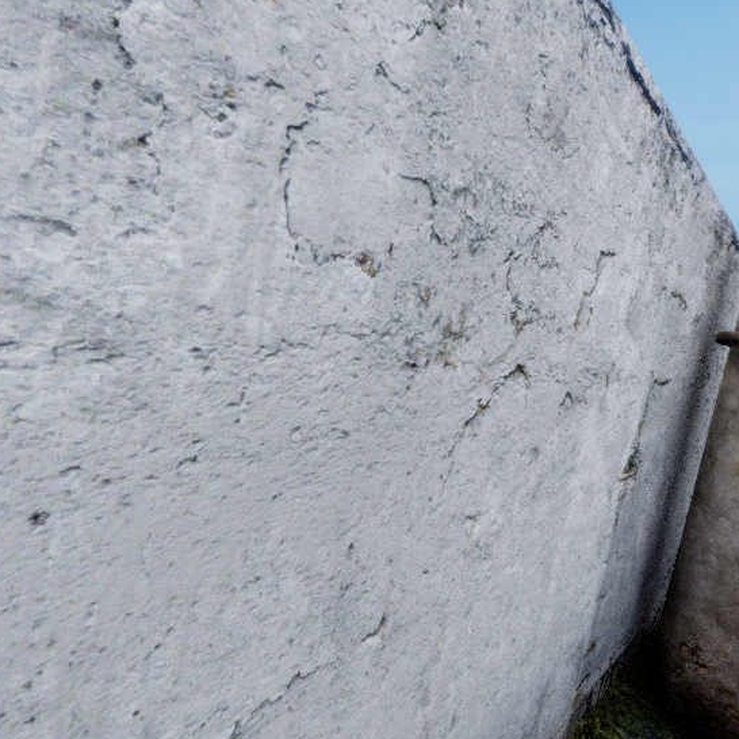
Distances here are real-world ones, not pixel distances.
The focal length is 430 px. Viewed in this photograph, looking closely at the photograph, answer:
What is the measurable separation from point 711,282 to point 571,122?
5.47 metres

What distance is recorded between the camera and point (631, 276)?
171 inches

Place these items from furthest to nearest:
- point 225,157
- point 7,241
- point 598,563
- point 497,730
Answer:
point 598,563 → point 497,730 → point 225,157 → point 7,241

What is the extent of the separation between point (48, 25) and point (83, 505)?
1412mm

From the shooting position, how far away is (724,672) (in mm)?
5911

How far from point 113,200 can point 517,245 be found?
2352 millimetres

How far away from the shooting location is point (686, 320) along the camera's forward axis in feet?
20.0

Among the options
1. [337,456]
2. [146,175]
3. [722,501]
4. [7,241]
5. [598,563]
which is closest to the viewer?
[7,241]

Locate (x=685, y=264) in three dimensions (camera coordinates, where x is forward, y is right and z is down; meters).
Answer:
(5.53, 4.23, -1.41)

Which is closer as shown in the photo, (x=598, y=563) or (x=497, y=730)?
(x=497, y=730)

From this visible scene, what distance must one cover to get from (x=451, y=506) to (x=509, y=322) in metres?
1.34

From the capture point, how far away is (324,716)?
251 centimetres

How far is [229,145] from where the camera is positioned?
1.56 meters

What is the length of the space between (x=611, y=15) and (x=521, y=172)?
161 cm

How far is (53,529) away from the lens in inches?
57.4

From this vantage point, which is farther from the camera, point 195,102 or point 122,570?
point 122,570

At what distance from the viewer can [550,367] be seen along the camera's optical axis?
3521 millimetres

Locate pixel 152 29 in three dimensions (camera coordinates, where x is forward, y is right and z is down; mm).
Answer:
(1352, -661, -1043)

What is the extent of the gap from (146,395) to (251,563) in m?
0.92

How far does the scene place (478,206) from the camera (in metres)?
2.52

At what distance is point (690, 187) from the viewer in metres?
5.07

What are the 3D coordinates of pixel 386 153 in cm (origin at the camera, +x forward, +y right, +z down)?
(201, 8, -101)

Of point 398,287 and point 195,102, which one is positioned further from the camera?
point 398,287
